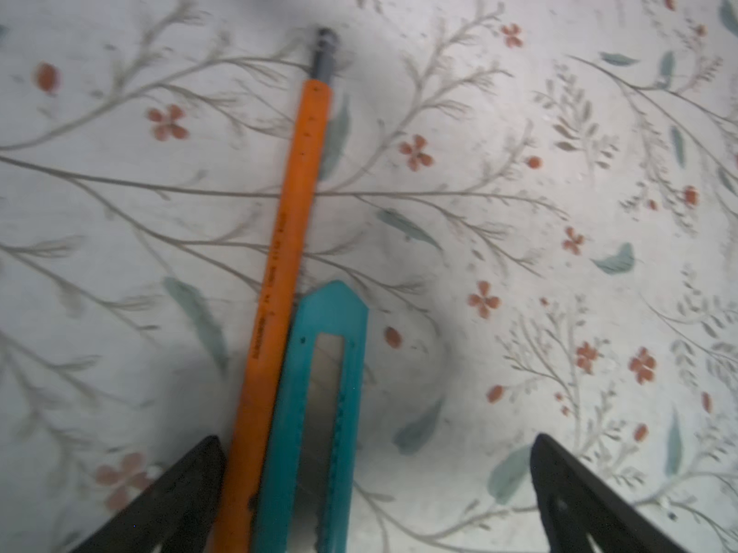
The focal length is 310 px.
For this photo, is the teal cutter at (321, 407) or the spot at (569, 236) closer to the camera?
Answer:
It's the teal cutter at (321, 407).
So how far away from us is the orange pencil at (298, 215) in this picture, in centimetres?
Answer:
10.3 cm, roughly.
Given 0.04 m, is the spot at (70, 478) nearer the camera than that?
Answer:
No
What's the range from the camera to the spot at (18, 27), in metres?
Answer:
It's roughly 0.094 m from the lens.
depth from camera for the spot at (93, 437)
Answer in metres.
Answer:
That's 0.091 m.
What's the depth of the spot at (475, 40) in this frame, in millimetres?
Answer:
The spot at (475, 40) sits about 136 mm away.
